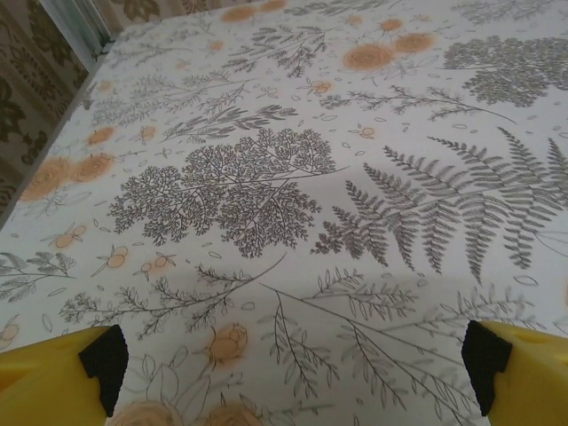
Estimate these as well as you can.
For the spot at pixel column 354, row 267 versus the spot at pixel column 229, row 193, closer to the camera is the spot at pixel column 354, row 267.
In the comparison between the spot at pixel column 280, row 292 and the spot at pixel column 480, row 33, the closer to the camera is the spot at pixel column 280, row 292.
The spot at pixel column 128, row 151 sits 27.4 cm from the camera.
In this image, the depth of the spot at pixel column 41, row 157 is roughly 31.9 cm.
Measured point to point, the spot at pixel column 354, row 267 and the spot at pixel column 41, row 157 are 30.9 cm apart.
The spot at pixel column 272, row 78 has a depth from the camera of 29.8 cm.
